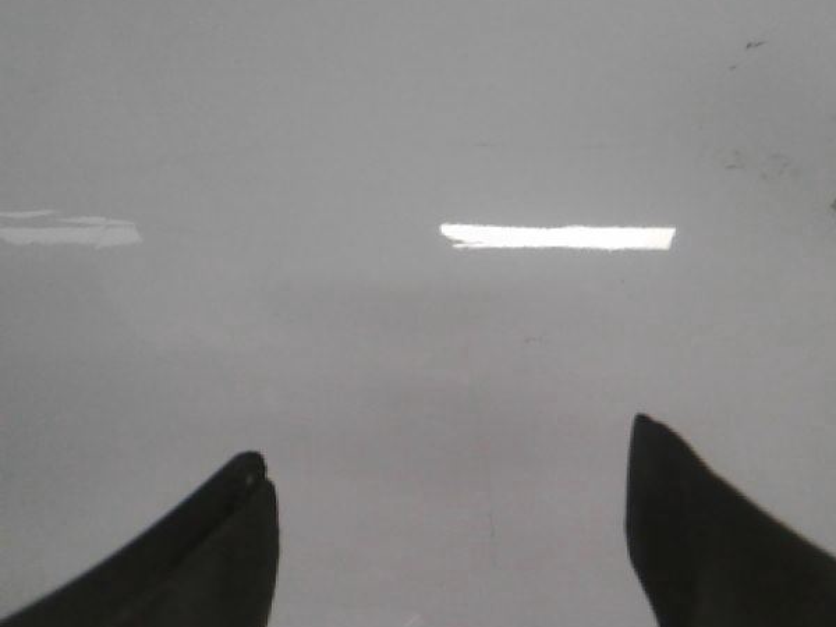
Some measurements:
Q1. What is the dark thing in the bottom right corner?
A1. Probably a gripper finger

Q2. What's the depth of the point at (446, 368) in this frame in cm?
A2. Approx. 35 centimeters

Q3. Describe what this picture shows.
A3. Two dark, blurry gripper fingers reach in from the bottom corners in front of a plain, shiny grey-white surface with a bright white strip, a fainter one at the left, and a few small dark marks.

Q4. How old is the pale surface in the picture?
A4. The photo can't show how old the surface is.

